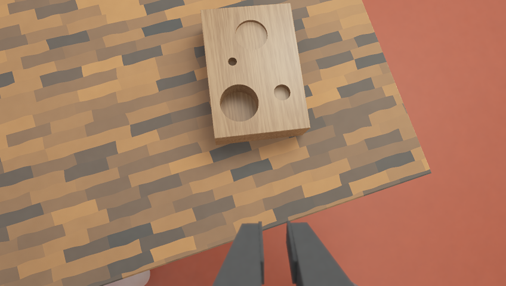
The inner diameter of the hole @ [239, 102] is 4.9cm.
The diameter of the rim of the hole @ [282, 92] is 2.2cm.
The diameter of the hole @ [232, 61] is 1.1cm.
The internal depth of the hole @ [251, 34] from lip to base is 0.5cm.
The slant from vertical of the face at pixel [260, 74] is 90 degrees.
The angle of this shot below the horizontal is 79 degrees.
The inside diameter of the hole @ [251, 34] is 4.2cm.
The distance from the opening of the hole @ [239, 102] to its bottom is 3.1cm.
